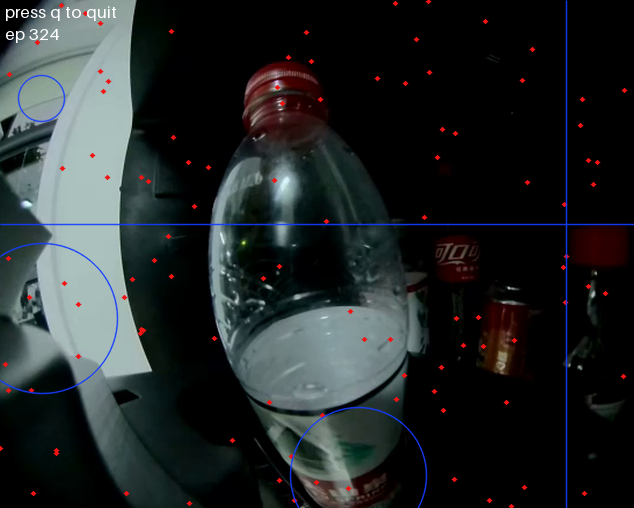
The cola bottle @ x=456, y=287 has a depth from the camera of 0.136m.
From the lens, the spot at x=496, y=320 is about 0.089m away.
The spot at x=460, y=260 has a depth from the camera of 0.134m.
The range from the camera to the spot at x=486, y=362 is 0.092m.
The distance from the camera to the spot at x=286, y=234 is 0.073m.
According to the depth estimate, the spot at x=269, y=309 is 0.072m from the camera.
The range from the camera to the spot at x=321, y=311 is 0.070m.
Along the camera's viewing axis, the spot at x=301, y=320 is 0.071m out.
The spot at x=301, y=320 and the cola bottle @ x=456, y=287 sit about 0.154m from each other.
